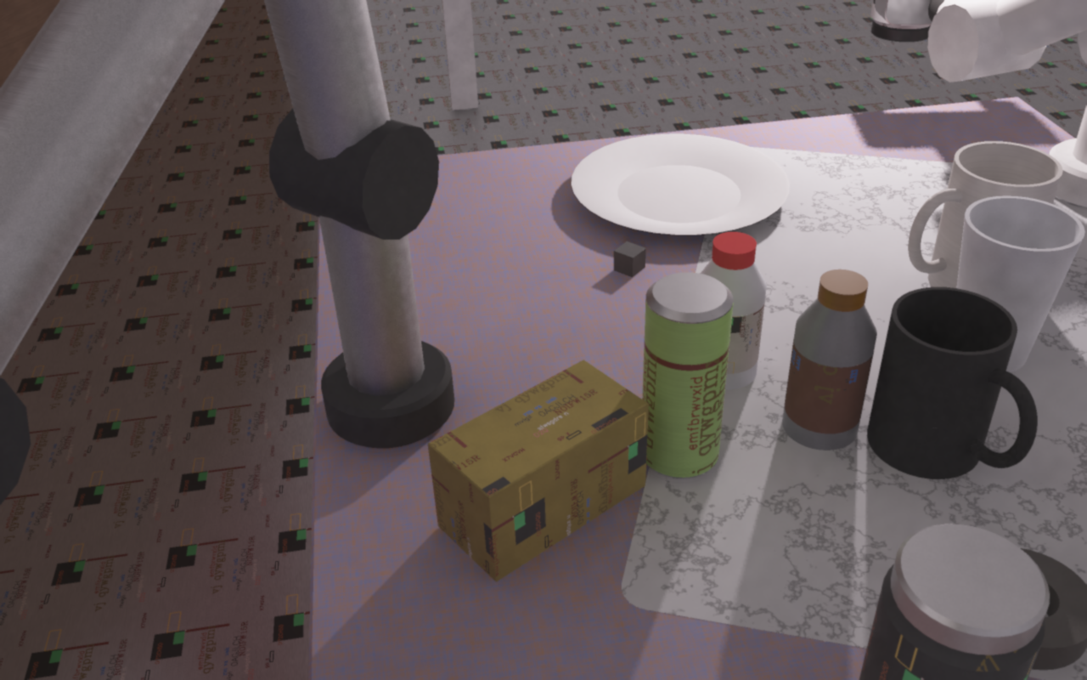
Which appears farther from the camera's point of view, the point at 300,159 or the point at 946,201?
the point at 946,201

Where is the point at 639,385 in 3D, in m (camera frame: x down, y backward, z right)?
(0.034, -0.766, 0.072)

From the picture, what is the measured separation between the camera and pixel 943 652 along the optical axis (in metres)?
0.411

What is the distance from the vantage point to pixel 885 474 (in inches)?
26.84

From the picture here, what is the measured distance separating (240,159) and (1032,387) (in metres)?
2.883

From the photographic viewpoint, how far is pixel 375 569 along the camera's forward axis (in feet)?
2.063

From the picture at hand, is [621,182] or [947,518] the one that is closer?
[947,518]

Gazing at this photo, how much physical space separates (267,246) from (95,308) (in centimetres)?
46.9

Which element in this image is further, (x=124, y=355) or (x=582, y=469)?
(x=124, y=355)

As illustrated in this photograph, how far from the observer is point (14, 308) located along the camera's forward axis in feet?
1.275

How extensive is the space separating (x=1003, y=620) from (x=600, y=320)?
47.2cm

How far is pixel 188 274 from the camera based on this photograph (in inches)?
106.10

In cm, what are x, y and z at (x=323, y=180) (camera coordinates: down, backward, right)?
(-9.4, -60.7, -13.0)

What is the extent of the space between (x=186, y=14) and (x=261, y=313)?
2.165m

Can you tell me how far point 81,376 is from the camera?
7.708 ft

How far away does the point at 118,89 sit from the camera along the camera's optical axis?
0.417 meters

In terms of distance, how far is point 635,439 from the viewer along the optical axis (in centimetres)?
64.6
